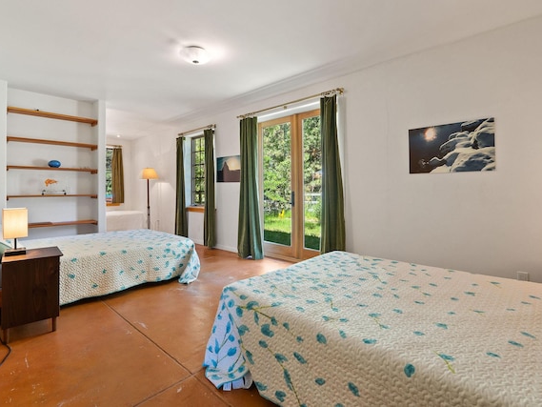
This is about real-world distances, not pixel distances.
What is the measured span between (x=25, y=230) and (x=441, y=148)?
3.92m

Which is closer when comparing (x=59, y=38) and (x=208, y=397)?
(x=208, y=397)

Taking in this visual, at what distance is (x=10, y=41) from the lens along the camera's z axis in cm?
289

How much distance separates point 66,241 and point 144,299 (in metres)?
1.38

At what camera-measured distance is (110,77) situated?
3837 mm

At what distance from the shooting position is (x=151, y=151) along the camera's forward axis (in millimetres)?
7257

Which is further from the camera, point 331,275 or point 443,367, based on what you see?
point 331,275

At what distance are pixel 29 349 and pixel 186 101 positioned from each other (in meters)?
4.04

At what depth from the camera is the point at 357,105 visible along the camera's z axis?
3634mm

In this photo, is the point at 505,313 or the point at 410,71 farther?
the point at 410,71

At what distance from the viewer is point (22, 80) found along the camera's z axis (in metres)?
3.89

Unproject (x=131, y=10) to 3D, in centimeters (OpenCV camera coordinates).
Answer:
(-117, -163, 242)

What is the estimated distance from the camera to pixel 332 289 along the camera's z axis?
1813 millimetres

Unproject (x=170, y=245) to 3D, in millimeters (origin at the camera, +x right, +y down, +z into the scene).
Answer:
(-1243, 520, 3573)

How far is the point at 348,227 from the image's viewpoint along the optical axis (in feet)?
12.3

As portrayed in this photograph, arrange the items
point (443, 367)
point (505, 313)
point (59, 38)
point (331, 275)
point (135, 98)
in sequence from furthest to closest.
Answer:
point (135, 98) → point (59, 38) → point (331, 275) → point (505, 313) → point (443, 367)

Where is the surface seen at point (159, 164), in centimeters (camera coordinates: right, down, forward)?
(-272, -95, 701)

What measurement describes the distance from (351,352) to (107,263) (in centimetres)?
275

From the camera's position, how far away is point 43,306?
2.25 meters

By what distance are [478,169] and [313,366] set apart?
2588mm

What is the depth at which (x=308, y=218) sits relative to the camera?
4.43 m

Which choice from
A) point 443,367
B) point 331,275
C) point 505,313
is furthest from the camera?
point 331,275

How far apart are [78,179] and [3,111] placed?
139 cm
